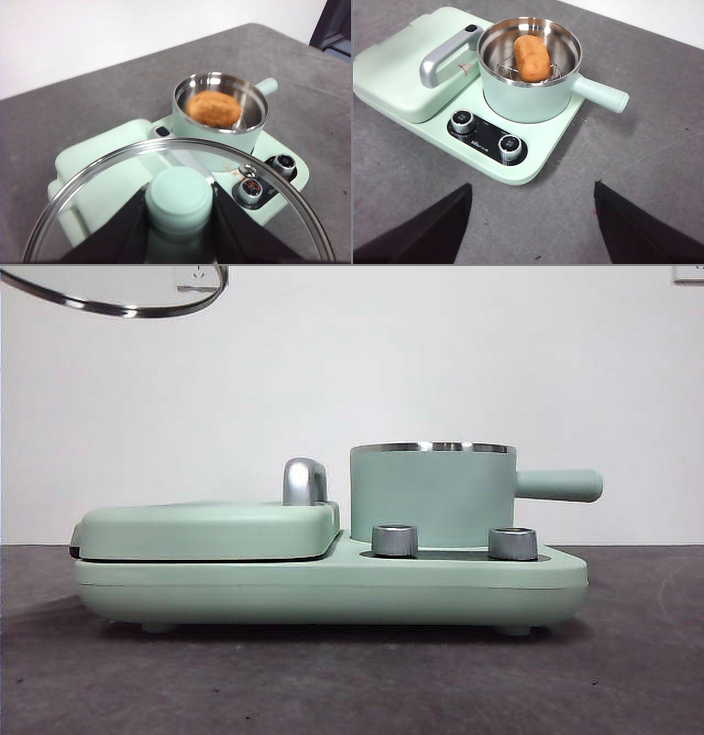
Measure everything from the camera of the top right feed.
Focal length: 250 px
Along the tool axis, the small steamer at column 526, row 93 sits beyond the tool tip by 9.0 inches.
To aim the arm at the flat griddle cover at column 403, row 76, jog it 8.0 inches to the left and 0.4 inches up.
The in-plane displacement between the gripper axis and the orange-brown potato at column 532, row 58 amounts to 0.1 inches to the left and 1.6 inches up.
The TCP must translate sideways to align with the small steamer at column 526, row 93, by 0.4 inches to the left.
